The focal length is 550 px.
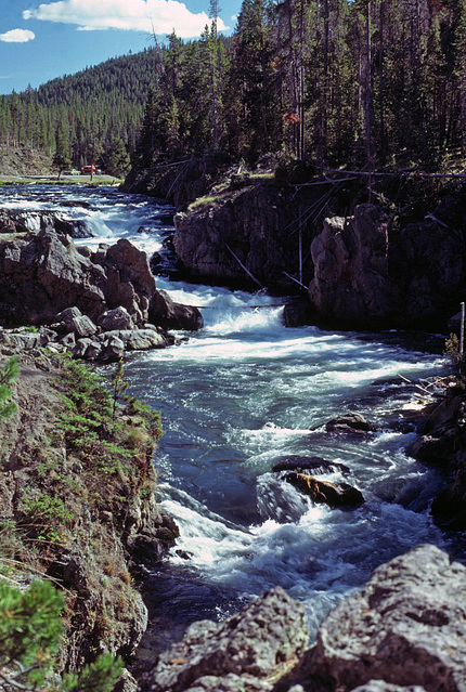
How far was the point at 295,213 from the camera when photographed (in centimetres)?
3371

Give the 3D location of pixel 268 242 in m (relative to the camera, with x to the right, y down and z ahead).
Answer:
(2.15, -6.35, 33.46)

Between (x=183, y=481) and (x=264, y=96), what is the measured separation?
131ft

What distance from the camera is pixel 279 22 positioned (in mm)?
47633

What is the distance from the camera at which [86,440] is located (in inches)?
326

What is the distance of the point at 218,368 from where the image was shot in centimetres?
2123

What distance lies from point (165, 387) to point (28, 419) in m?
11.1

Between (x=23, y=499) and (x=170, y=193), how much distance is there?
48.4 m

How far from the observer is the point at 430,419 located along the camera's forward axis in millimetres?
14624

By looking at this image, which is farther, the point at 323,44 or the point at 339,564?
the point at 323,44

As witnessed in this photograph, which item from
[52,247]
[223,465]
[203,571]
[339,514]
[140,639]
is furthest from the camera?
[52,247]

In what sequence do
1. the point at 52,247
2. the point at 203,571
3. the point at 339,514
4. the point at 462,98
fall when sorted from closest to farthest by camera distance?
the point at 203,571 → the point at 339,514 → the point at 52,247 → the point at 462,98

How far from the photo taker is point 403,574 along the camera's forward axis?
3.56 metres

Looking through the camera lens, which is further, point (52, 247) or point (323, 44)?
point (323, 44)

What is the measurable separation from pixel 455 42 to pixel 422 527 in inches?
1501

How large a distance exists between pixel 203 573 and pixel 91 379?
382cm

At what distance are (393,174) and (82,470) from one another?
91.1 feet

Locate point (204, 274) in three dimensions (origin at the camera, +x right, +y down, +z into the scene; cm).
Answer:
(-179, -445, 3409)

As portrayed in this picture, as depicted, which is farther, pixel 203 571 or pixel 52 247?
pixel 52 247

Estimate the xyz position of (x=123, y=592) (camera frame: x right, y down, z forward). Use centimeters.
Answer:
(-150, 336, 746)

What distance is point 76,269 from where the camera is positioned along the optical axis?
24.5m

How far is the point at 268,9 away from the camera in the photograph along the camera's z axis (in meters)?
51.8

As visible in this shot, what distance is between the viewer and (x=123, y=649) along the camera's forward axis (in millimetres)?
6991
